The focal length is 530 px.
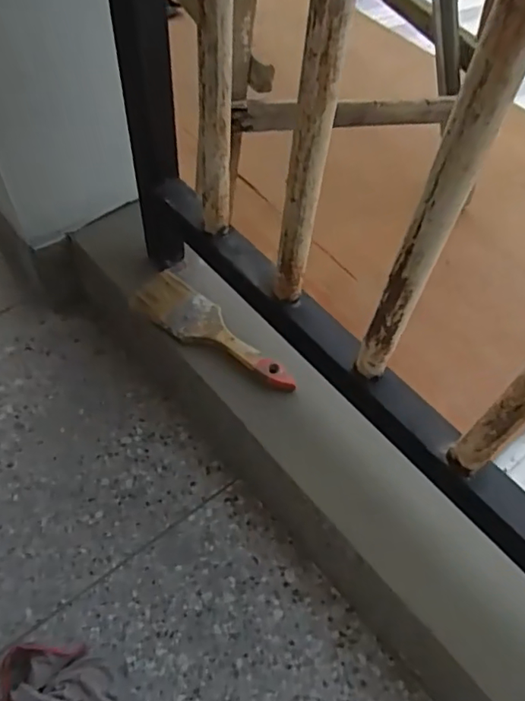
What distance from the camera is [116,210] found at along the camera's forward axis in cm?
72.0

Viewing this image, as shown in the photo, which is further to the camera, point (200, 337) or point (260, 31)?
point (260, 31)

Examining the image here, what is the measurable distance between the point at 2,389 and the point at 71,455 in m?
0.137

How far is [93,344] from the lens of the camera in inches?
29.15

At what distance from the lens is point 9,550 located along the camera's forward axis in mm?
569

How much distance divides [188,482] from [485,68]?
51.6 centimetres

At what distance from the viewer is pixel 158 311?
0.613 metres

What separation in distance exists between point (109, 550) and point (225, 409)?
218mm

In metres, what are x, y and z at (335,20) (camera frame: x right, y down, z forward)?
(0.039, -0.176, 0.302)

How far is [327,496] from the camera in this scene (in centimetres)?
51.2

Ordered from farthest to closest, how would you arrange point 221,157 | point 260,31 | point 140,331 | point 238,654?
point 260,31 → point 140,331 → point 238,654 → point 221,157

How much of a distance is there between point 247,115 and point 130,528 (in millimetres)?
641

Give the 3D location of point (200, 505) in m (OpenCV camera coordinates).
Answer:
(-0.073, 0.186, 0.617)

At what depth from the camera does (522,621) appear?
1.471 feet

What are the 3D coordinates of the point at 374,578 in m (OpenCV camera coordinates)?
(0.104, 0.211, 0.477)

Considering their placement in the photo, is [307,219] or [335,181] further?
[335,181]

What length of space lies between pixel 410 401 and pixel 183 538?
1.022ft

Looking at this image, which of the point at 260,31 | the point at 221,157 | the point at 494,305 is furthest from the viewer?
the point at 260,31

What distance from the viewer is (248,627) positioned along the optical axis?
54.1 centimetres

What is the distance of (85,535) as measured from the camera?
0.586 meters

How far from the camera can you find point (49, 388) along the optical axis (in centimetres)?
69.1

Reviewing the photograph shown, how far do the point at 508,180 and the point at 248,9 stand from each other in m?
0.714

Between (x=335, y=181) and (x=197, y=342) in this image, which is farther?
(x=335, y=181)
